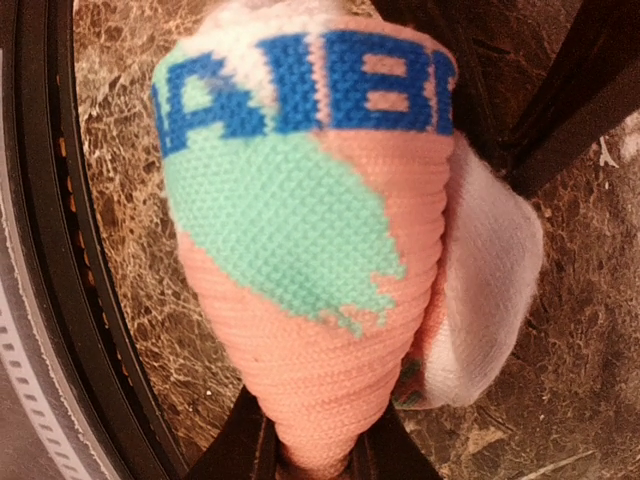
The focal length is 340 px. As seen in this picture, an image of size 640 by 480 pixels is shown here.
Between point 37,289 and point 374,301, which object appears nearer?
point 374,301

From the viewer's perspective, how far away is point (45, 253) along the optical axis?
12.3 cm

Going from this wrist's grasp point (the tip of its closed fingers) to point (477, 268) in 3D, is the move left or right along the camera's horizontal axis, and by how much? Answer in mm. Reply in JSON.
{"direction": "right", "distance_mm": 30}

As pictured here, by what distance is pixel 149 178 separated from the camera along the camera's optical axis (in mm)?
107

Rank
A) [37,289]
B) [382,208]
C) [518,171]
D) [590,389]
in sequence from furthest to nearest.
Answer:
[37,289] → [590,389] → [518,171] → [382,208]

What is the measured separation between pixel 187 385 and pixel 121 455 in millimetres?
81

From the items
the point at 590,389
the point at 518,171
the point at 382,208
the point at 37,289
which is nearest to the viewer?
the point at 382,208

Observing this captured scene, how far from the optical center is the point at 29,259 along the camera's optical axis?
4.92 inches

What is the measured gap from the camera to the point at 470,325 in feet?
0.201

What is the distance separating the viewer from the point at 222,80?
0.039 metres

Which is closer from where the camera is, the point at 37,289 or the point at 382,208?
the point at 382,208

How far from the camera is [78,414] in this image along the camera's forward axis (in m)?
0.135

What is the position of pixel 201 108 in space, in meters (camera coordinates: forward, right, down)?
(0.041, -0.014, -0.017)

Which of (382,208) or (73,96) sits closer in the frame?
(382,208)

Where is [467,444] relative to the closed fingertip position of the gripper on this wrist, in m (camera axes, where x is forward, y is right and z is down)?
(0.022, 0.057, 0.045)

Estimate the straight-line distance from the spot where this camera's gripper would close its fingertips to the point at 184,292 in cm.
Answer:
5.5

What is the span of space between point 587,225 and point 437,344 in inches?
2.75

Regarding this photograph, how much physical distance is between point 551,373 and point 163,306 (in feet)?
0.458

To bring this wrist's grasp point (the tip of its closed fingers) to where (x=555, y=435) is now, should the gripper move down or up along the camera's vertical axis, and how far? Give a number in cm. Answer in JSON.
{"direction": "down", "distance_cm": 4.6}

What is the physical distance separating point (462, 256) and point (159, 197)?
9.4 cm

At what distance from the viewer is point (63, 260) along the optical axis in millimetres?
121

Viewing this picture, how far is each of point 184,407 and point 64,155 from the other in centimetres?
11.8

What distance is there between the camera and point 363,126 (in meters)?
0.043

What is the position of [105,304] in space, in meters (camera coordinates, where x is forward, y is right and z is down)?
(0.120, -0.082, 0.026)

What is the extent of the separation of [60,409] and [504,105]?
9.38 inches

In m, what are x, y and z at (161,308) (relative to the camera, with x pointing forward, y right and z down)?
(0.114, -0.054, 0.024)

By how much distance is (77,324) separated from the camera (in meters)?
0.126
